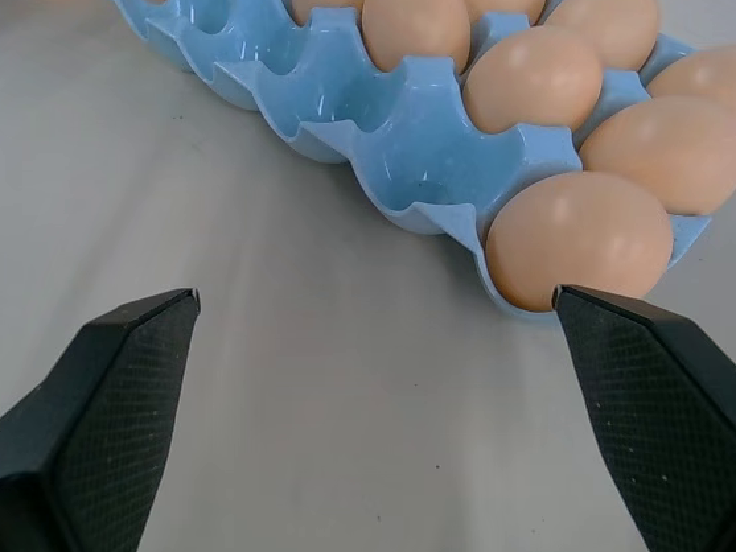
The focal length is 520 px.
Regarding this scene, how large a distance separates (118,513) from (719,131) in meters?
0.175

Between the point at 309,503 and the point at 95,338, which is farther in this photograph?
the point at 309,503

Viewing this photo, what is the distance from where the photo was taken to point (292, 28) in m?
0.207

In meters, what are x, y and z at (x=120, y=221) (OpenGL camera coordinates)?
(-0.086, 0.019, -0.178)

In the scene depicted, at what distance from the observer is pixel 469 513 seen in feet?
0.415

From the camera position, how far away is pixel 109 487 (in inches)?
2.54

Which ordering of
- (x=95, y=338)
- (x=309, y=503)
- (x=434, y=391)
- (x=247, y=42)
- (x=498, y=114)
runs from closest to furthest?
1. (x=95, y=338)
2. (x=309, y=503)
3. (x=434, y=391)
4. (x=498, y=114)
5. (x=247, y=42)

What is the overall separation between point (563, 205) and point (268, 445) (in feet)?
0.320

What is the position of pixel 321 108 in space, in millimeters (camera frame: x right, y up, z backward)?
(-18, 64, -198)

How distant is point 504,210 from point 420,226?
2.4 centimetres

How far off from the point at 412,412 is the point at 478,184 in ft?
0.250

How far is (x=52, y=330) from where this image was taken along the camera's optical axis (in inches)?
5.91

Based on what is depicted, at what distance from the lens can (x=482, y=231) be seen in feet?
0.477

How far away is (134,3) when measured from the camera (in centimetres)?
21.0

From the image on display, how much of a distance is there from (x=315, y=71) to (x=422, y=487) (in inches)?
5.85

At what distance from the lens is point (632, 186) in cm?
13.5

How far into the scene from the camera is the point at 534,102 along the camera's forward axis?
167 millimetres

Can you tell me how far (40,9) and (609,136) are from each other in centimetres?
28.7

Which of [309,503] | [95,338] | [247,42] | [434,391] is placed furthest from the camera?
[247,42]

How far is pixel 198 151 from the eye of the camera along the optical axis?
0.202m

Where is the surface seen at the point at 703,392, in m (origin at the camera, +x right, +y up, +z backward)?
(0.041, -0.014, -0.064)

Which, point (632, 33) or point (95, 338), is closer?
point (95, 338)
